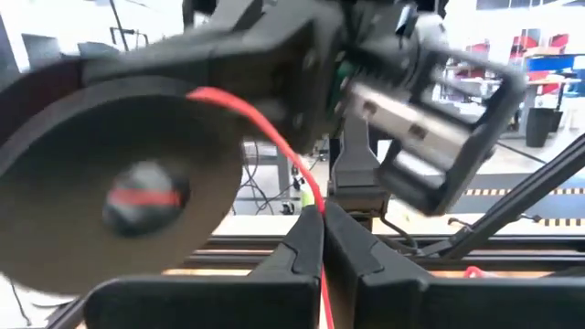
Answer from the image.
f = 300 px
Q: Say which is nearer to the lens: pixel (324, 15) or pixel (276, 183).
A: pixel (324, 15)
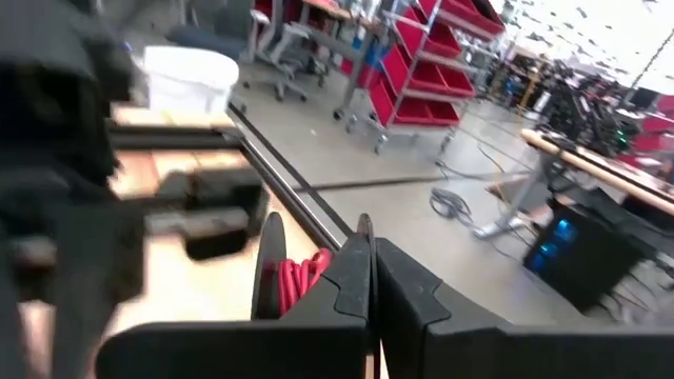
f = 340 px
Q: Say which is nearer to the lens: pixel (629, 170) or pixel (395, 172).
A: pixel (629, 170)
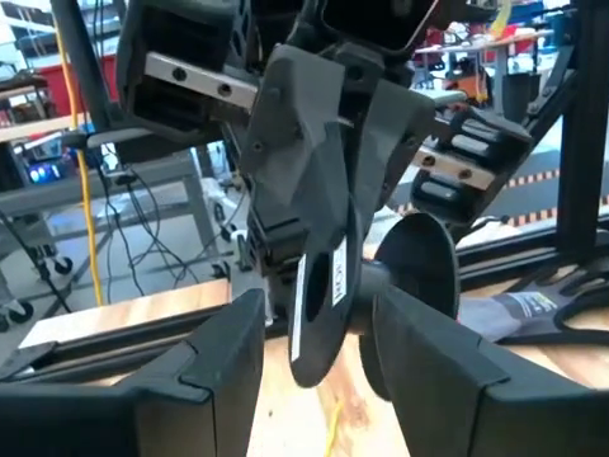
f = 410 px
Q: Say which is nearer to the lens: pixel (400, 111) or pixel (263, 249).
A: pixel (400, 111)
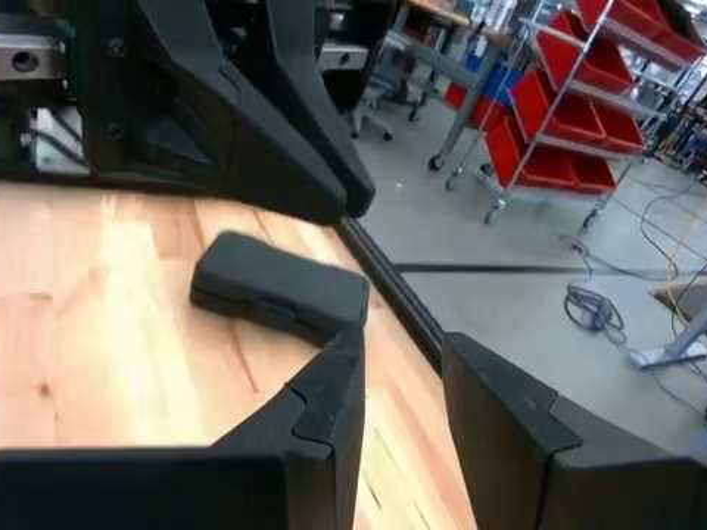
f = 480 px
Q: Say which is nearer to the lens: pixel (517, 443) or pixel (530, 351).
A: pixel (517, 443)
